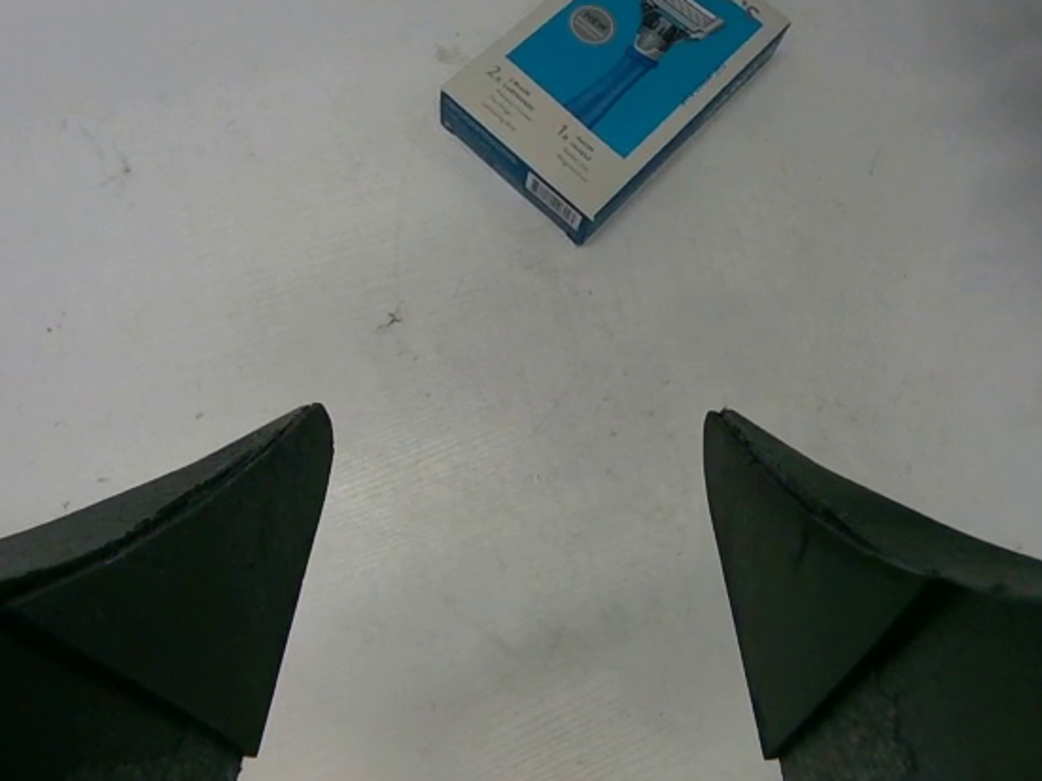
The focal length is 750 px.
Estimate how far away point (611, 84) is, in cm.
41.7
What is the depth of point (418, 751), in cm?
34.0
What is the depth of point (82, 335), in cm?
37.3
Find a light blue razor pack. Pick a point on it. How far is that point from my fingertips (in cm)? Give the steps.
Where the fingertips would meet: pixel (519, 421), depth ≈ 14.9 cm
Light blue razor pack: pixel (609, 76), depth ≈ 41.8 cm
Ahead = object depth - fingertip depth = 41.8 - 14.9 = 26.9 cm
Right of the fingertips ≈ 4.2 cm
Down from the fingertips ≈ -16.3 cm
Distance = √(ahead² + right² + down²) = √(26.9² + 4.2² + (-16.3)²) = 31.7 cm
